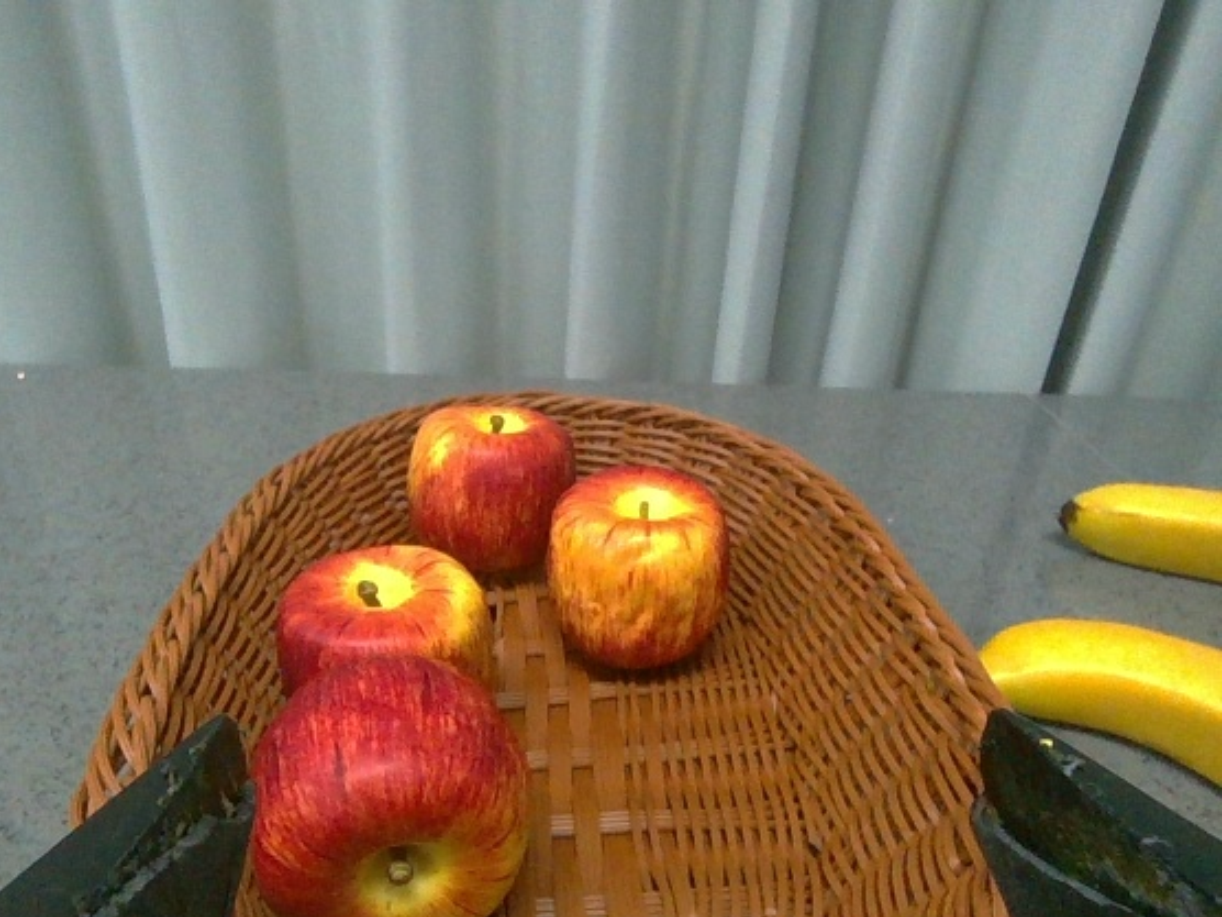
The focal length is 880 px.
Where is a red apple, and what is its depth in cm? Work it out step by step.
Pixel: (491, 471)
Edges: (486, 571), (494, 408)
Span in the image = sqrt((494 - 486)^2 + (571 - 408)^2) = 163 px
True span ≈ 6.8 cm
Depth = focal length * true span / span in the image = 880 * 6.8 / 163 = 36.7 cm
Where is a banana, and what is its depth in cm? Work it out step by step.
Pixel: (1146, 687)
Edges: (1096, 728), (1133, 625)
Span in the image = sqrt((1133 - 1096)^2 + (728 - 625)^2) = 109 px
True span ≈ 4.1 cm
Depth = focal length * true span / span in the image = 880 * 4.1 / 109 = 33.1 cm
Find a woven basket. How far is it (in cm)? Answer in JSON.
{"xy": [754, 878], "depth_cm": 25.3}
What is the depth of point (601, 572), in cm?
30.1
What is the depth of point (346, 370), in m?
0.687
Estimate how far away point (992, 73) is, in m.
0.574
